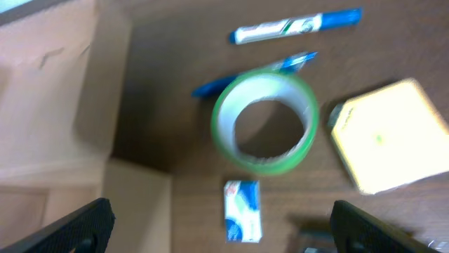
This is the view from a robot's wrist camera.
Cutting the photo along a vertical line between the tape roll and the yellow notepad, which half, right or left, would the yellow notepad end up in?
Right.
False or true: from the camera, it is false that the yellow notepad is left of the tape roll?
True.
